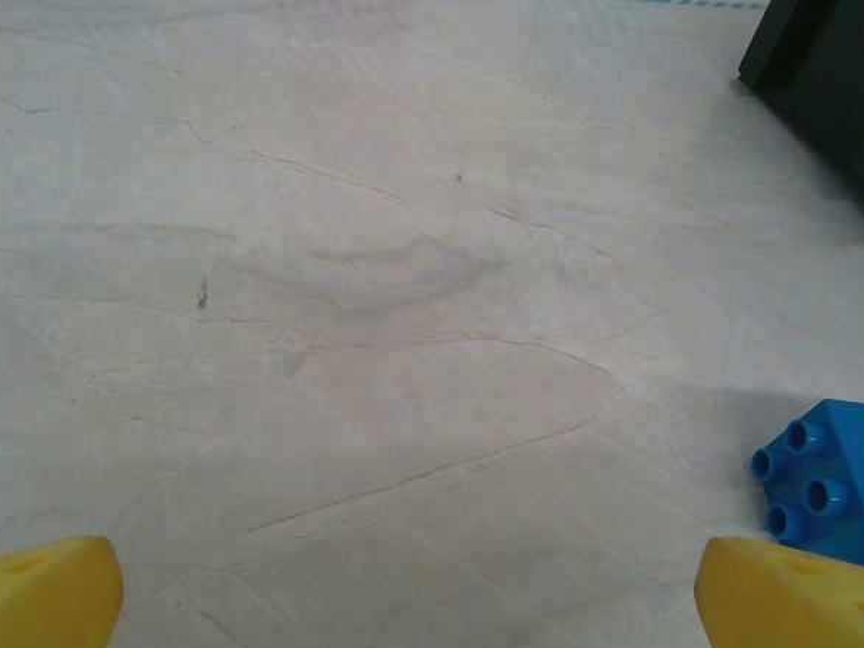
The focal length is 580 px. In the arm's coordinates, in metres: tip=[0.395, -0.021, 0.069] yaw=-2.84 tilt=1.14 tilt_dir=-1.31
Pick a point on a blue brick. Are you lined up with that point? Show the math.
Blue brick: at (817, 472)
Going straight down, the gripper lands at: (389, 646)
Gap right in the picture ≈ 0.104 m
Gap up in the picture ≈ 0.035 m
Picture right, in the arm's axes = (cos(yaw), sin(yaw)) = (cos(-2.84), sin(-2.84)) = (-0.955, -0.297)
Picture up, in the arm's axes = (-sin(yaw), cos(yaw)) = (0.297, -0.955)
Move = gap right * picture right + gap up * picture up = 0.104 * (-0.955, -0.297) + 0.035 * (0.297, -0.955) = (-0.089, -0.064) m
Goal = tip + move = (0.395, -0.021) + (-0.089, -0.064) = (0.306, -0.085) m
Distance to move = sqrt((-0.089)^2 + (-0.064)^2) = 0.110 m
Lined up (within 0.02 m)? 0.110 >= 0.02, so no
